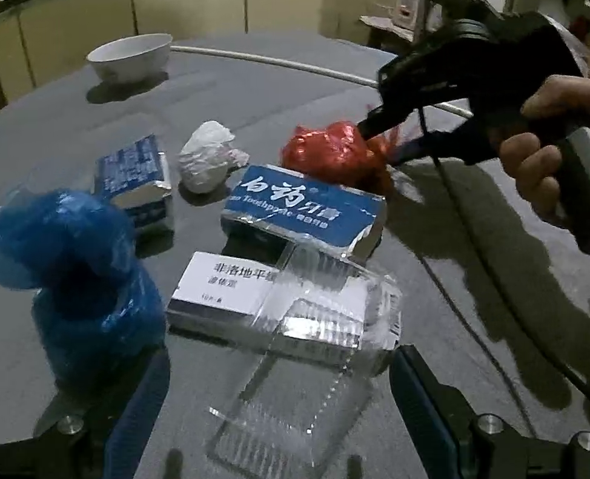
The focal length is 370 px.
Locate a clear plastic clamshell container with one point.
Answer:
[302,395]

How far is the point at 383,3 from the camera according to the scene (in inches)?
56.27

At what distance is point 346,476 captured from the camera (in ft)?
0.488

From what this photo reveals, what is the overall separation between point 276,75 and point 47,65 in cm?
114.6

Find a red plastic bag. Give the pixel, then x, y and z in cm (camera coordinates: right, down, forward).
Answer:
(329, 150), at (2.4, -6.2, 25.3)

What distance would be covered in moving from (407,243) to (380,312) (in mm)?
80

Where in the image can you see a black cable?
(537, 341)

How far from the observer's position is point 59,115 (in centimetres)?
39.3

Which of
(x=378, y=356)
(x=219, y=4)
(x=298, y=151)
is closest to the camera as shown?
(x=378, y=356)

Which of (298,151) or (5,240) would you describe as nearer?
(5,240)

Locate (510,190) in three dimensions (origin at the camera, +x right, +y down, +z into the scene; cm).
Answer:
(21.1, -4.9, 31.7)

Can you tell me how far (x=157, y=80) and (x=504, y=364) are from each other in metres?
0.502

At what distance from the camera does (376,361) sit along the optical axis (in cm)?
19.2

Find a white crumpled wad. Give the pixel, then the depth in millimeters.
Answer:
(208,153), 265 millimeters

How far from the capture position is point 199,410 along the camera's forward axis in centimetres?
16.8

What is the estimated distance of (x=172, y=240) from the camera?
24.8 cm

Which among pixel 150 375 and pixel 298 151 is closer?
pixel 150 375

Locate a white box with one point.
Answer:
[217,292]

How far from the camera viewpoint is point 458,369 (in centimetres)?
19.0

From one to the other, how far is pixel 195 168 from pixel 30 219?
17.5 centimetres

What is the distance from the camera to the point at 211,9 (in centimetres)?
120.3

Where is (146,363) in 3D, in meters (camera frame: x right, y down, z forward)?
(-0.043, 0.037, 0.099)

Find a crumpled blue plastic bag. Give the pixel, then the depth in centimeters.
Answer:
[84,274], 13.5 centimeters
